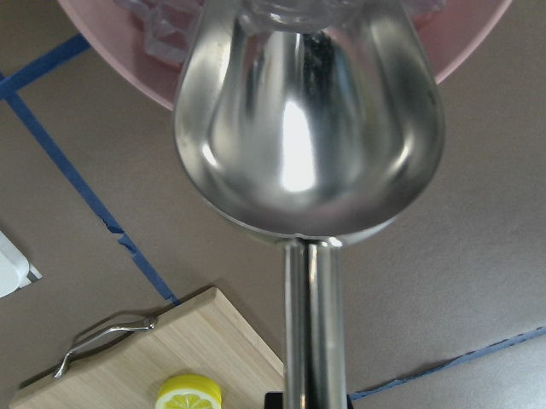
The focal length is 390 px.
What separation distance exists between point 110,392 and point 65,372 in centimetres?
4.5

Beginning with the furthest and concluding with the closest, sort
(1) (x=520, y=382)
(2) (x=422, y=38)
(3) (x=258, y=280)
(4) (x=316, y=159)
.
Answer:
(1) (x=520, y=382)
(3) (x=258, y=280)
(2) (x=422, y=38)
(4) (x=316, y=159)

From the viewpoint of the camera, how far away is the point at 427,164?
13.5cm

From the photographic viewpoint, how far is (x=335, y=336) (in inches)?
4.42

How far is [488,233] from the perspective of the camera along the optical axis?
1.053 ft

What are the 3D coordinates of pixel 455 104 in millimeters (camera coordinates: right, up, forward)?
(126, 68, 272)

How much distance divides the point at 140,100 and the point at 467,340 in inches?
14.01

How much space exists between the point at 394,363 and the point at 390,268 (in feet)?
0.376

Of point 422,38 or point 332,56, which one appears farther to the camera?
point 422,38

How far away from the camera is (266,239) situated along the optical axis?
0.127 meters

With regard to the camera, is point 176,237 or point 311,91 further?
point 176,237

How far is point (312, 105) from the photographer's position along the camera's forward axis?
129mm

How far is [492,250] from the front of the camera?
0.329 meters

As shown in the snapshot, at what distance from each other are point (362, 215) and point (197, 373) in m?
0.295

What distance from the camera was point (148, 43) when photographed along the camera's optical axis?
18.6 cm

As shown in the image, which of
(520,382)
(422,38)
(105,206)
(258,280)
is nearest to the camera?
(422,38)

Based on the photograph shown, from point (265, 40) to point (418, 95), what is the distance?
0.055 meters

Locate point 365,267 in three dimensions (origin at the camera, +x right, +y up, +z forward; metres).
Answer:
(0.077, -0.055, 0.333)

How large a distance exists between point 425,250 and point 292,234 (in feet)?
0.786

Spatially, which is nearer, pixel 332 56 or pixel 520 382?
pixel 332 56

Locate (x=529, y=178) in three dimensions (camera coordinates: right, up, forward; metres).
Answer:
(0.195, 0.019, 0.300)

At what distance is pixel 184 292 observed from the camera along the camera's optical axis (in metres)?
0.340

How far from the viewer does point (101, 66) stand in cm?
25.5
